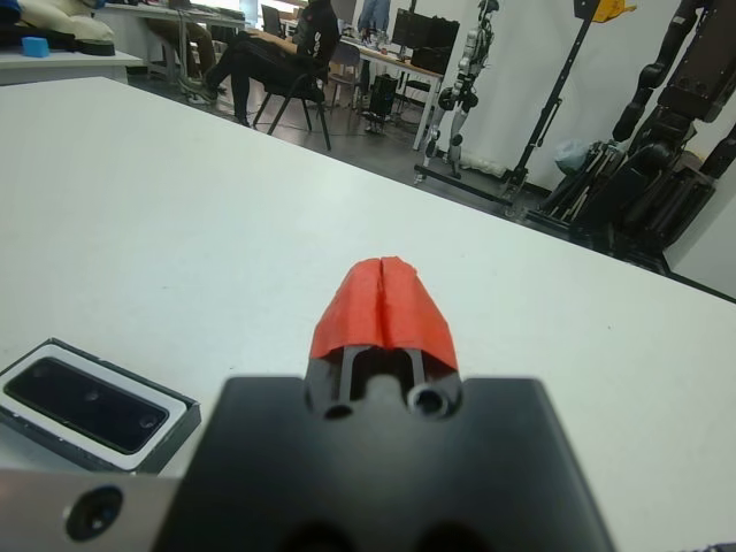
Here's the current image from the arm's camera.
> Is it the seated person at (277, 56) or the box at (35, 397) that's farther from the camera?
the seated person
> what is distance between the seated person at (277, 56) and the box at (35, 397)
294.8 cm
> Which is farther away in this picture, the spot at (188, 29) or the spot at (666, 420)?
the spot at (188, 29)
